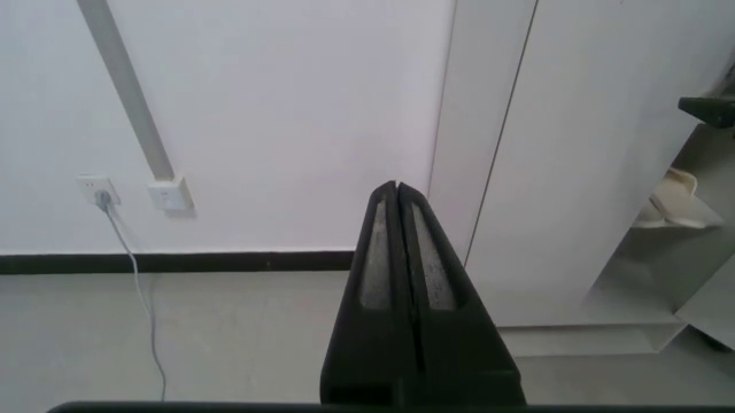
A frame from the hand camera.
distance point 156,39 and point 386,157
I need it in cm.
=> 42.2
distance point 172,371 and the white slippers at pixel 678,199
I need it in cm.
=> 100.6
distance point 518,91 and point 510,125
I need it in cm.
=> 3.9
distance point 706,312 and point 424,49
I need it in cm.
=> 67.3
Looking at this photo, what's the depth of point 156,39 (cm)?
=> 56.3
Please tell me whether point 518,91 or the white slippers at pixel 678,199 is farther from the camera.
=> white slippers at pixel 678,199
